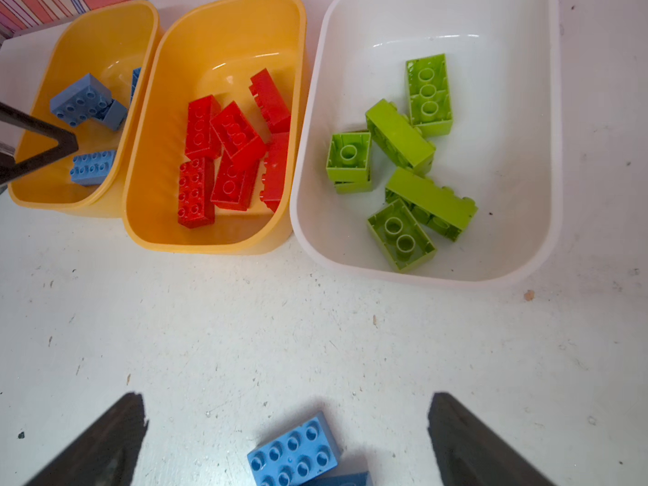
Mirror the photo across its vertical centre line. From the red lego located at (197,171), which way is the blue brick located at (301,454) now, right or left?
left
Would shifting the red lego located at (197,171) to the right, in the camera's view, reduce its clearance from the blue brick located at (301,454)?
yes
In a NumPy image array indexed as img[row, col] with row 0 at the top, is the row index of the red lego located at (197,171) larger than that of the blue brick located at (301,454)?
no
Would a gripper nudging the white container located at (476,10) straight to the image's closest side edge push it left or right?
right
